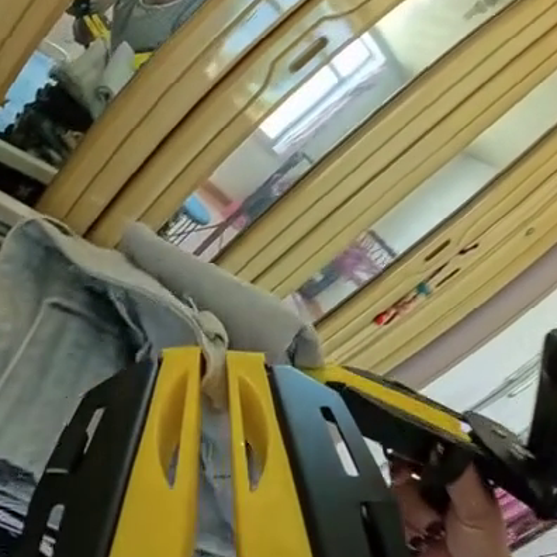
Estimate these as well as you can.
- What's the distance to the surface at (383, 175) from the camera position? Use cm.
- 121.0 cm
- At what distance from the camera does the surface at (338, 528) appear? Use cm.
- 6.5 cm
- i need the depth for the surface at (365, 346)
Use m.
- 1.705 m
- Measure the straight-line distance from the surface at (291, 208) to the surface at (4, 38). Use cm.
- 85.4 cm
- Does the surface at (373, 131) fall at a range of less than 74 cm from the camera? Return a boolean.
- false
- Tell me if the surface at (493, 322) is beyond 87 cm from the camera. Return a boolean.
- true
